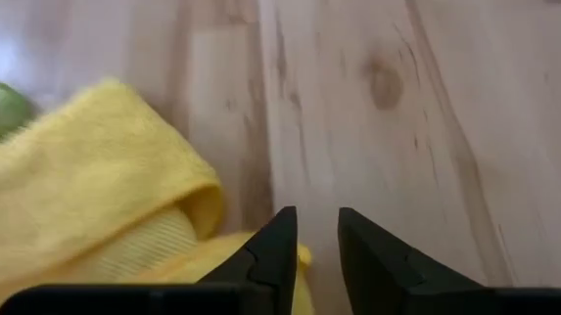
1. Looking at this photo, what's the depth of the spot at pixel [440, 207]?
That's 14.4 centimetres.
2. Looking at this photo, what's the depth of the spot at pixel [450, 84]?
That's 16.4 centimetres.
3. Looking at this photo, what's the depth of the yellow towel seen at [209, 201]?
That's 15.0 centimetres.
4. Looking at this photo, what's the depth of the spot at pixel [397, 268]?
That's 6.3 centimetres.
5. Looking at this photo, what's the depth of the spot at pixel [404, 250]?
That's 7.0 centimetres.
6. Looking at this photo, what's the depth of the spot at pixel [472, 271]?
That's 13.3 centimetres.
